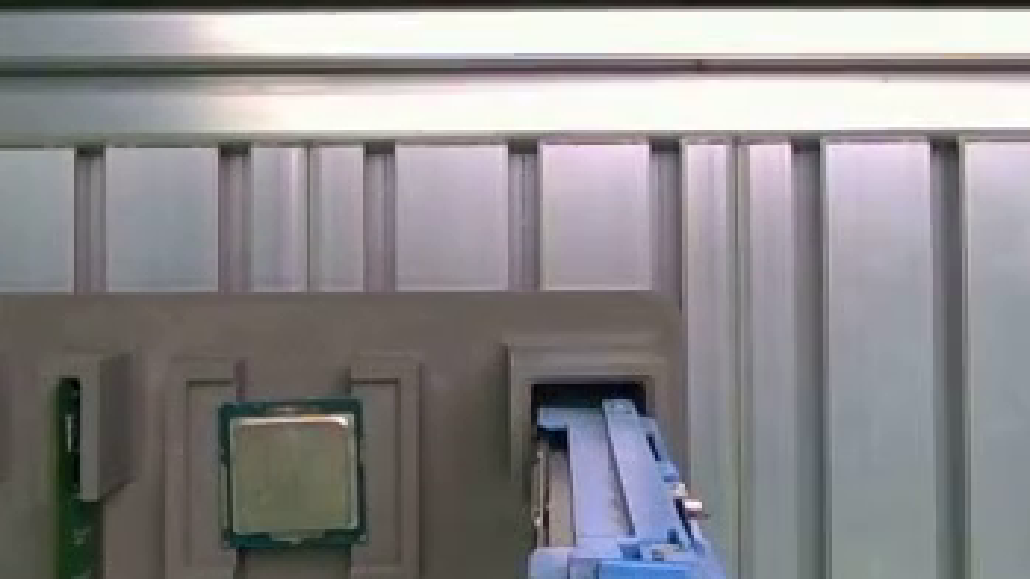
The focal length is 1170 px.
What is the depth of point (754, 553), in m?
0.324
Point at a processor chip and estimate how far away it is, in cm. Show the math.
Pixel: (296, 450)
Opposite edges: (290, 404), (295, 546)
Apparent size = √((295 - 290)² + (546 - 404)²) = 142 px
True size ≈ 3.6 cm
Depth = focal length · true size / apparent size = 1170 · 3.6 / 142 = 29.7 cm
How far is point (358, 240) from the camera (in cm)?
32.0
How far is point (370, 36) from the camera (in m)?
0.323
